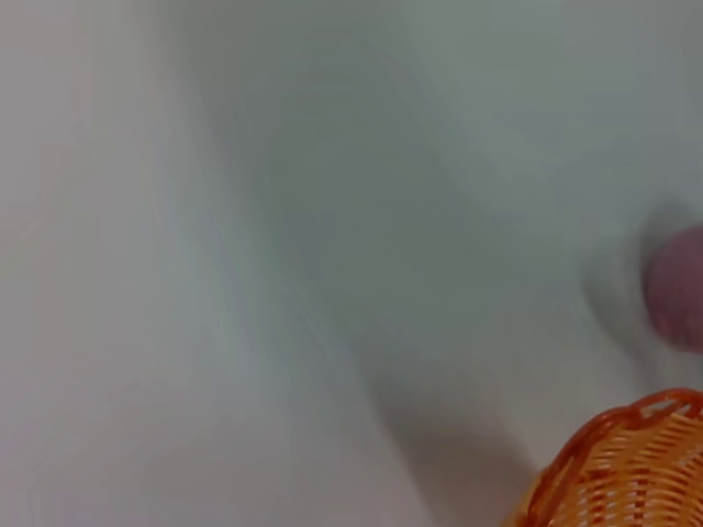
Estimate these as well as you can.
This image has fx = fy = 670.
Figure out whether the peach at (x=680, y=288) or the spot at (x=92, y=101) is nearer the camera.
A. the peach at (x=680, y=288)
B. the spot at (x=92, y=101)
B. the spot at (x=92, y=101)
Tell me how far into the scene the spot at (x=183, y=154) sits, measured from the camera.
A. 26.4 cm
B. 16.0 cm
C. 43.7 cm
A. 26.4 cm
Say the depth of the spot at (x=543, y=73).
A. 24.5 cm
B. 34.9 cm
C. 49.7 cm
B. 34.9 cm
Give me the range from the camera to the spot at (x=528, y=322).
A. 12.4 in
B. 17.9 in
A. 12.4 in
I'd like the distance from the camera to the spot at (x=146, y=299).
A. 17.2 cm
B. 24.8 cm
B. 24.8 cm
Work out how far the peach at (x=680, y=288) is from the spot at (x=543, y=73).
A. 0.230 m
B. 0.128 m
B. 0.128 m
